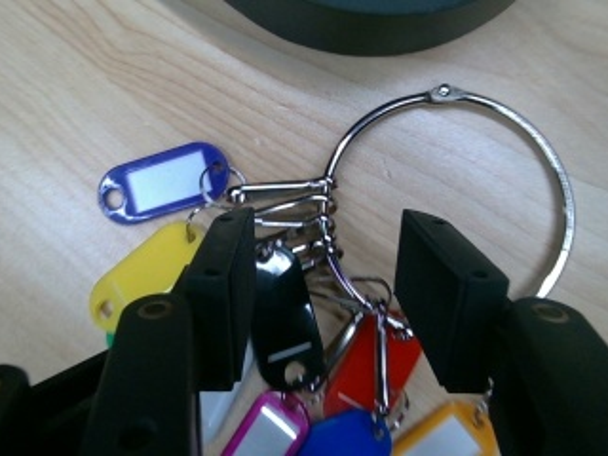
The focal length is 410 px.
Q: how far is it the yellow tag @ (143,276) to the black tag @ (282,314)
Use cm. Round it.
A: 5 centimetres
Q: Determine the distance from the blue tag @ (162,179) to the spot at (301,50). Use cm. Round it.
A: 7 centimetres
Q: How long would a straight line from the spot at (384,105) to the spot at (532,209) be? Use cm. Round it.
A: 6 centimetres
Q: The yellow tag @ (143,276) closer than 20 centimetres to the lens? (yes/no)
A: yes
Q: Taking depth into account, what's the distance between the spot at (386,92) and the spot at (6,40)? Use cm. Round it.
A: 14 centimetres
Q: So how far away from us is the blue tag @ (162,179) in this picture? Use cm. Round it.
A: 14 centimetres
